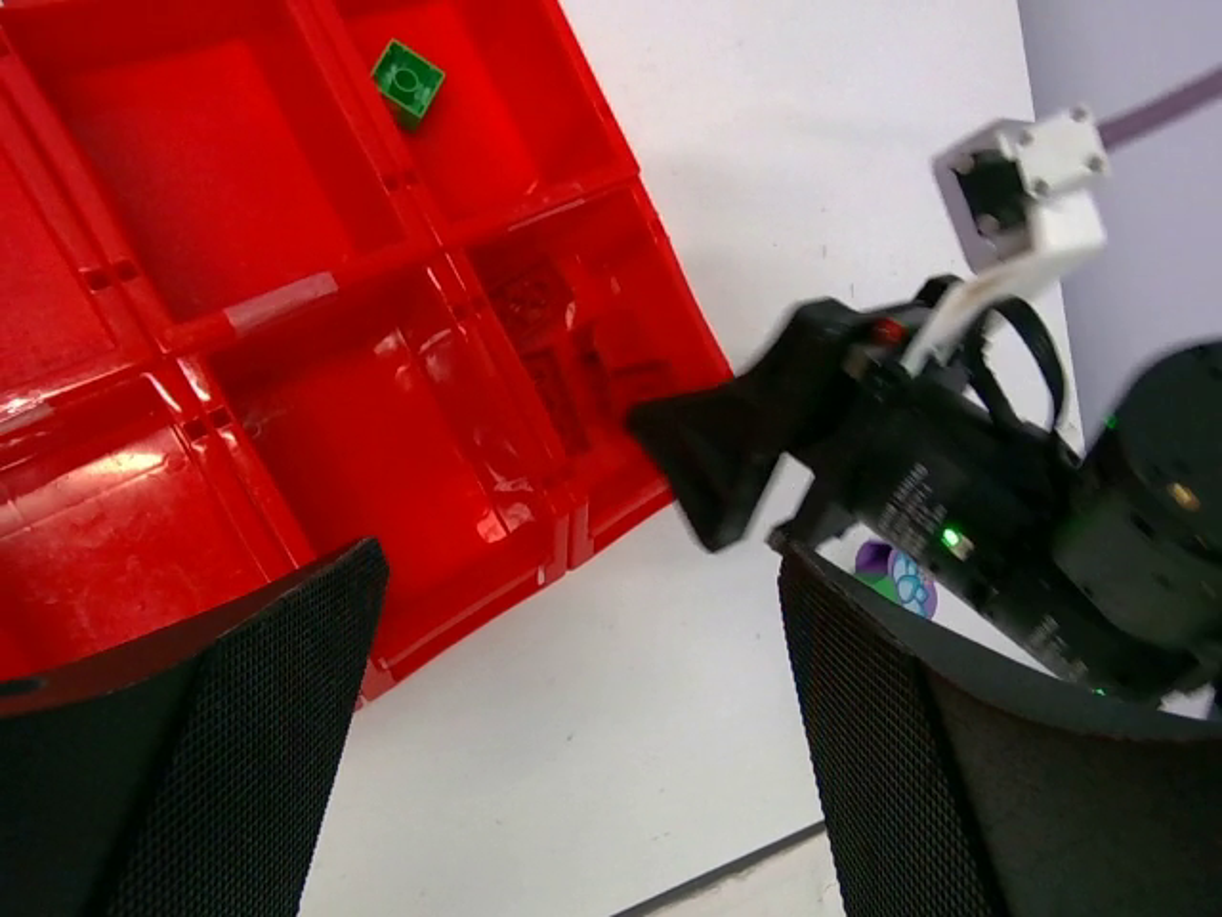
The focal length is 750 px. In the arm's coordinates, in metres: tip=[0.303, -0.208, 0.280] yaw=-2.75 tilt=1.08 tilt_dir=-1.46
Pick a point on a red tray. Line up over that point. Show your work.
Red tray: pixel (308, 325)
Spot straight below the gripper: (360, 554)
Offset right in the picture ≈ -0.038 m
Offset up in the picture ≈ 0.098 m
Picture right, in the arm's axes = (cos(yaw), sin(yaw)) = (cos(-2.75), sin(-2.75)) = (-0.924, -0.382)
Picture up, in the arm's axes = (-sin(yaw), cos(yaw)) = (0.382, -0.924)
Move = offset right × picture right + offset up × picture up = -0.038 × (-0.924, -0.382) + 0.098 × (0.382, -0.924) = (0.073, -0.076) m
Target = tip + move = (0.303, -0.208) + (0.073, -0.076) = (0.376, -0.284) m
Length of the move = √(0.073² + (-0.076)²) = 0.105 m
Lined up already (within 0.02 m)? 0.105 ≥ 0.02, so no
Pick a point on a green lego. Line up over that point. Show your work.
Green lego: pixel (409, 81)
Spot straight below the gripper: (360, 554)
Offset right in the picture ≈ 0.005 m
Offset up in the picture ≈ 0.249 m
Picture right, in the arm's axes = (cos(yaw), sin(yaw)) = (cos(-2.75), sin(-2.75)) = (-0.924, -0.382)
Picture up, in the arm's axes = (-sin(yaw), cos(yaw)) = (0.382, -0.924)
Move = offset right × picture right + offset up × picture up = 0.005 × (-0.924, -0.382) + 0.249 × (0.382, -0.924) = (0.090, -0.232) m
Target = tip + move = (0.303, -0.208) + (0.090, -0.232) = (0.393, -0.440) m
Length of the move = √(0.090² + (-0.232)²) = 0.249 m
Lined up already (within 0.02 m)? 0.249 ≥ 0.02, so no
